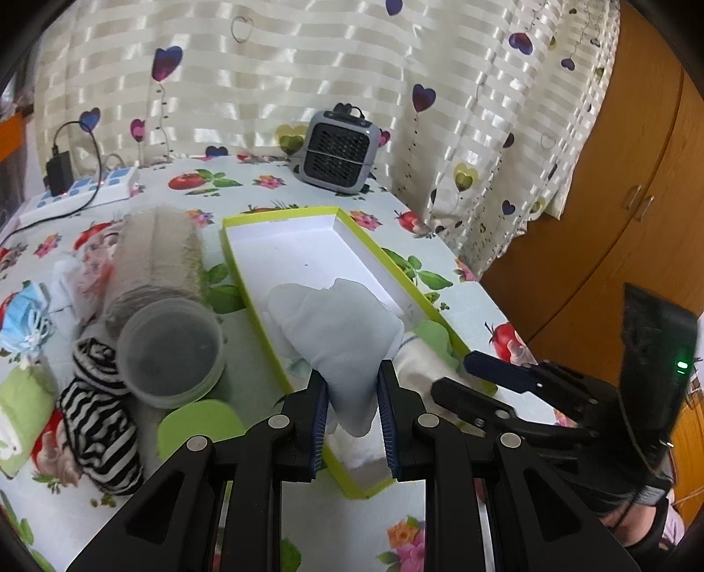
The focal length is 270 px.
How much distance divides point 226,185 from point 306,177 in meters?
0.135

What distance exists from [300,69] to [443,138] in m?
0.316

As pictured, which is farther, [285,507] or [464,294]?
[464,294]

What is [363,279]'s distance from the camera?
0.984 feet

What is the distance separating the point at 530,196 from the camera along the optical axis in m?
0.664

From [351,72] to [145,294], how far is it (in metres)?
0.518

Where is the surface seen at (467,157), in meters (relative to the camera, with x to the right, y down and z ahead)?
(0.284, -0.349, 0.558)

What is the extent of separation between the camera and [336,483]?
155mm

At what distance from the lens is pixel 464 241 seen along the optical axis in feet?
3.102

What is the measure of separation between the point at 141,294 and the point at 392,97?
588 millimetres

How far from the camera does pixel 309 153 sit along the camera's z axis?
0.395 meters

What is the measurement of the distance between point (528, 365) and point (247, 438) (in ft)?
0.621

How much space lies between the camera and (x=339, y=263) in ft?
1.006

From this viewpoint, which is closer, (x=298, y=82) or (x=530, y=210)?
(x=298, y=82)

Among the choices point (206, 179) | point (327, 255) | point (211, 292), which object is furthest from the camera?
point (206, 179)

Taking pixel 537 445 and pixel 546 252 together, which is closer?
pixel 537 445

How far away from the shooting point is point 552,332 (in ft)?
2.557

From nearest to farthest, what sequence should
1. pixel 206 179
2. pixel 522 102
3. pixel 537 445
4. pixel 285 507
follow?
1. pixel 537 445
2. pixel 285 507
3. pixel 206 179
4. pixel 522 102

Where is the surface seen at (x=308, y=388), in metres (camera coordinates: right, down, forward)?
(-0.016, 0.034, 0.098)

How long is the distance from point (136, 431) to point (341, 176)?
43.4 centimetres

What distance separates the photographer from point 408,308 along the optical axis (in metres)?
0.275

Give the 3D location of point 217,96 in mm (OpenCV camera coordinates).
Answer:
(-232, -351, 329)

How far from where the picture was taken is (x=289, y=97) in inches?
15.55
